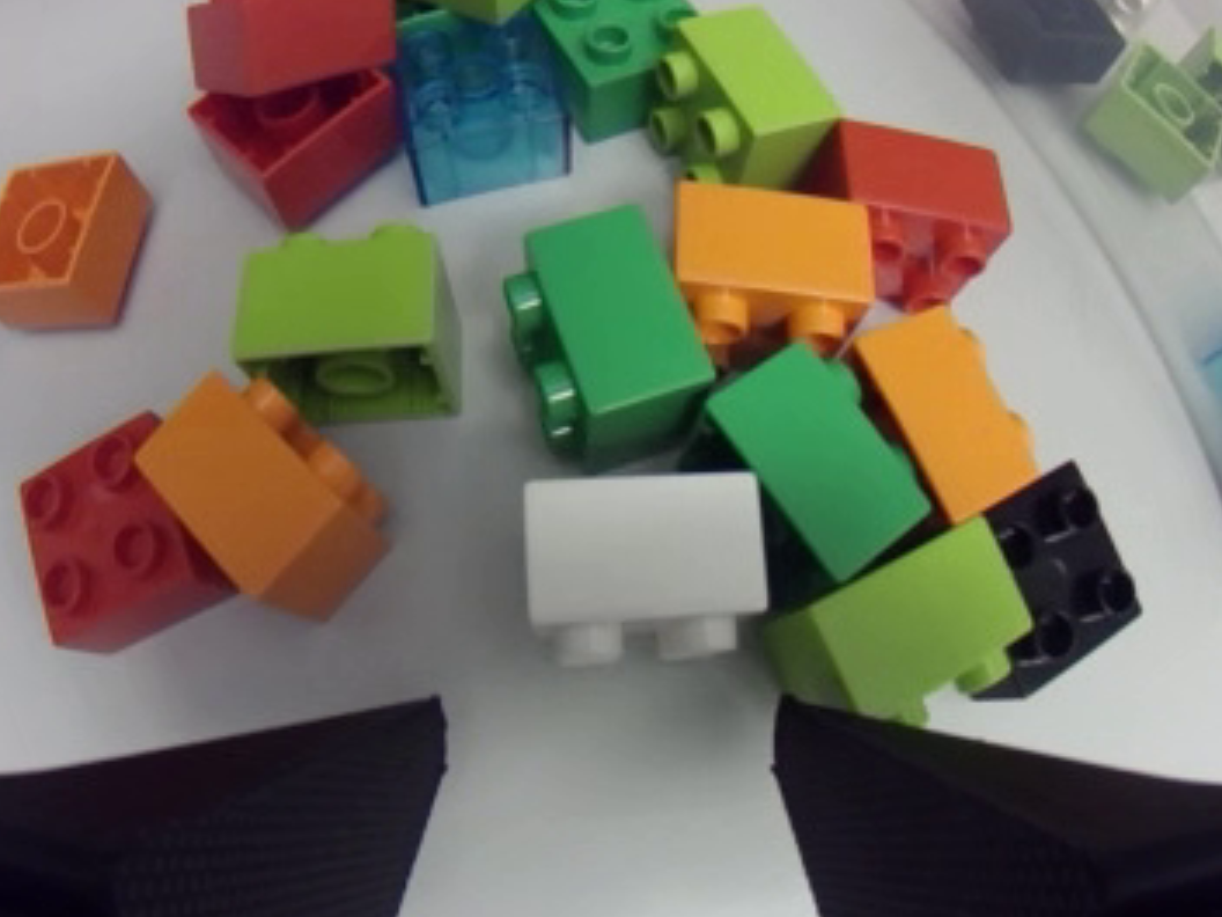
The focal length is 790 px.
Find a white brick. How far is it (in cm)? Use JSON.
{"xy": [650, 560], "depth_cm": 10.3}
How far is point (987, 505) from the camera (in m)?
0.108
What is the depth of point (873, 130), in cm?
12.2
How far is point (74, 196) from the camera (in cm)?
12.9
